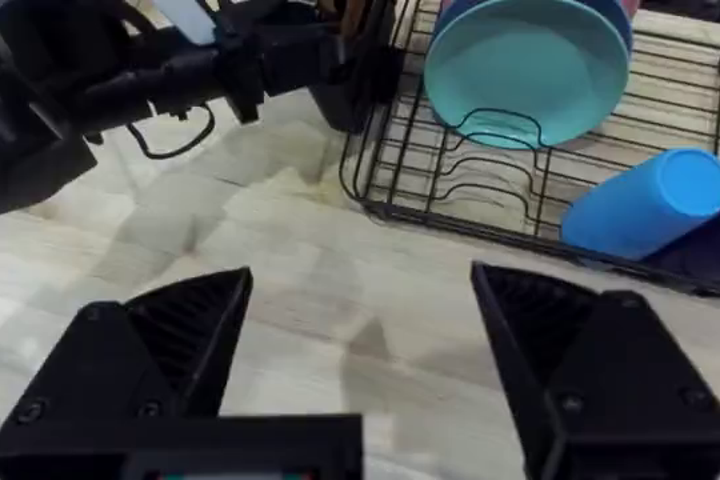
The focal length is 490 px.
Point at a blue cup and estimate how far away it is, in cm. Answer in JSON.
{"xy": [659, 199], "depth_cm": 34.0}
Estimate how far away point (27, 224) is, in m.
0.533
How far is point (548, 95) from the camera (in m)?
0.471
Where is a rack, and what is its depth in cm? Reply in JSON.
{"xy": [434, 180], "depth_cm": 52.1}
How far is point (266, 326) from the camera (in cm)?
49.2
